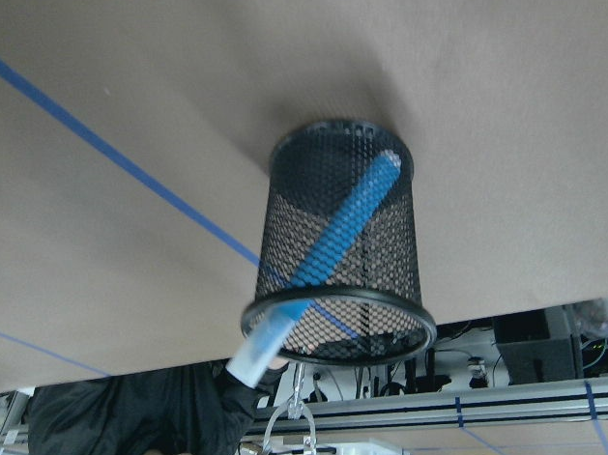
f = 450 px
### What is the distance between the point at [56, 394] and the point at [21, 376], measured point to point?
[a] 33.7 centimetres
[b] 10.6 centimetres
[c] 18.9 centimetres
b

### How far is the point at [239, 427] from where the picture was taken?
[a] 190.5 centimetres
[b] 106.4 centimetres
b

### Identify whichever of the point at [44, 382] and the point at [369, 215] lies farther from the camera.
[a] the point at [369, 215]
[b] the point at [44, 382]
b

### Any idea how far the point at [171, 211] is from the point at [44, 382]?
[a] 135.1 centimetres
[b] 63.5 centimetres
b

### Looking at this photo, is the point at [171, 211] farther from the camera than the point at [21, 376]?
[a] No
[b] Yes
a

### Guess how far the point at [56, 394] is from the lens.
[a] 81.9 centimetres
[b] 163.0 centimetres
a

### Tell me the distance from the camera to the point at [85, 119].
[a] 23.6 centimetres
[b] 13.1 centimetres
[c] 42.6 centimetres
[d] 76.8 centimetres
a

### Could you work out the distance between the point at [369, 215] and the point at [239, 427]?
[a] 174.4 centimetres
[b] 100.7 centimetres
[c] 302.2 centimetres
b

